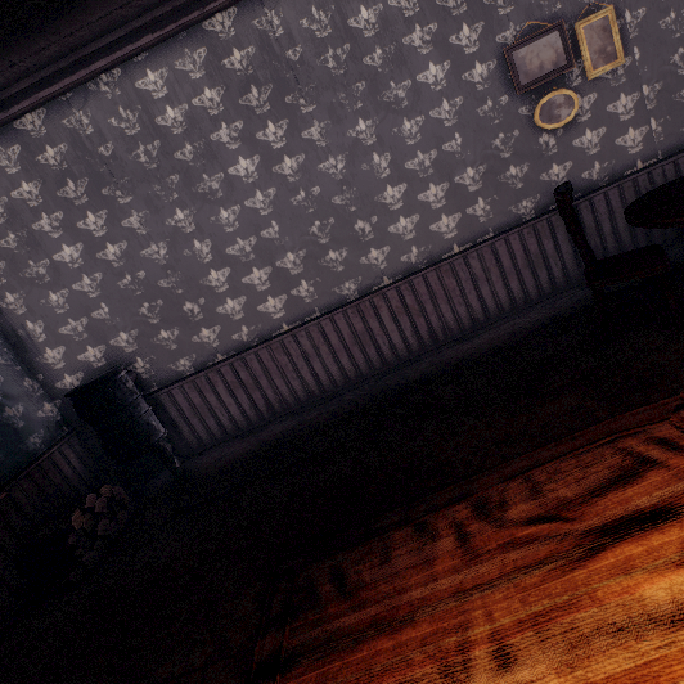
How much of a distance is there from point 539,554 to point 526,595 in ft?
0.65

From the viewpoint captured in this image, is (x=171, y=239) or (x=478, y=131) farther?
(x=171, y=239)

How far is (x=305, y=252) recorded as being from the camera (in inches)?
167

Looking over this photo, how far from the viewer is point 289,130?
3.87 metres

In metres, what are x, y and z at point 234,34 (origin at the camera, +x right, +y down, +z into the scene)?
(-0.96, -2.79, 3.63)

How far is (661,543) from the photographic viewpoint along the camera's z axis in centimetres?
164

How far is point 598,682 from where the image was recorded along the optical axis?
54.3 inches

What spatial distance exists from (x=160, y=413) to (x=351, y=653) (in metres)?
3.62

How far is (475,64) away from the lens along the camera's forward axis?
3.66m

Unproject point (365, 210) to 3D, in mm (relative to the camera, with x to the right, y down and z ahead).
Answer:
(248, -1344, 4092)

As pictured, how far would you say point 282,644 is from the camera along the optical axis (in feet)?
6.90

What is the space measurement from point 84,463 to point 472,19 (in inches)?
237

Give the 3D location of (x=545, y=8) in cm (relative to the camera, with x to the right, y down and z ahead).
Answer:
(187, -306, 350)

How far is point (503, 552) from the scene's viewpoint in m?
1.95

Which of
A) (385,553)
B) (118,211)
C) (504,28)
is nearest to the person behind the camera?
(385,553)

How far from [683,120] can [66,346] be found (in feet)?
22.1

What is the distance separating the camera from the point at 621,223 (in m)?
4.05

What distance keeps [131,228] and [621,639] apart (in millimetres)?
4664

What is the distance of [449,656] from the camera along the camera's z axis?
1.68 m

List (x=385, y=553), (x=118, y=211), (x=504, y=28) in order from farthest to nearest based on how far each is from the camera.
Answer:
1. (x=118, y=211)
2. (x=504, y=28)
3. (x=385, y=553)

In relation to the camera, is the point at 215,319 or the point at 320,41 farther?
the point at 215,319

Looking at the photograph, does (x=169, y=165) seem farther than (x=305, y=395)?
No

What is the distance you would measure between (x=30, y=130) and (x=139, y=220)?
3.97ft
